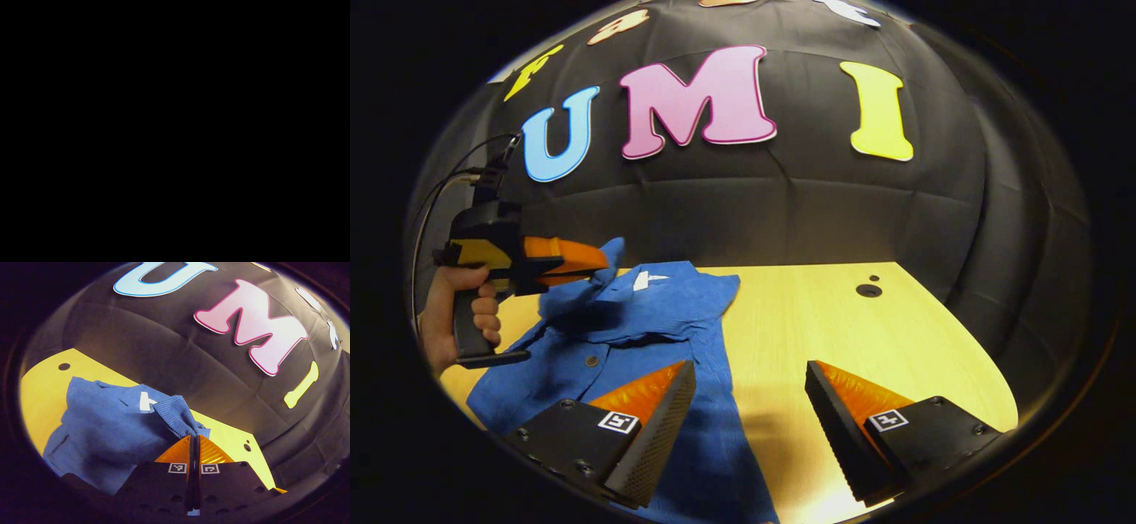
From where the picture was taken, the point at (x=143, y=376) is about 40.0 centimeters away.
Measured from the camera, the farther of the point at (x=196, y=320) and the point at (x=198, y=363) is the point at (x=198, y=363).
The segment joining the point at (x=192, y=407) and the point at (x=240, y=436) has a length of 30.7 centimeters.
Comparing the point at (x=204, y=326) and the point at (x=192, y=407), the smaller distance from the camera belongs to the point at (x=204, y=326).
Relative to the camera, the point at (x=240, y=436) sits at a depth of 46.3 centimeters.
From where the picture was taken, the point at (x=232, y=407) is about 41.8 centimeters away.
